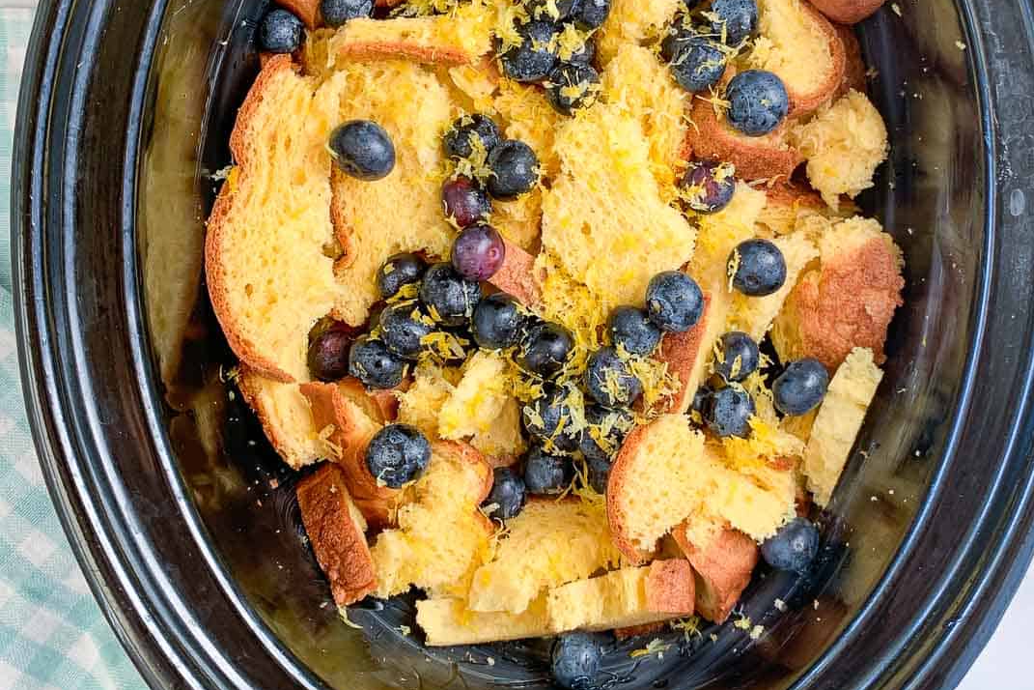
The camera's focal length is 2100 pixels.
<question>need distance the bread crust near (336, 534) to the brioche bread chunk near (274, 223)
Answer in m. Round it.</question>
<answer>roughly 0.08 m</answer>
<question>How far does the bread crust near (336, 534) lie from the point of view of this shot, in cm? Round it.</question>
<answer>About 52 cm.</answer>
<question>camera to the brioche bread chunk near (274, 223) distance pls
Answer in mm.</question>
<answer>That's 515 mm.</answer>
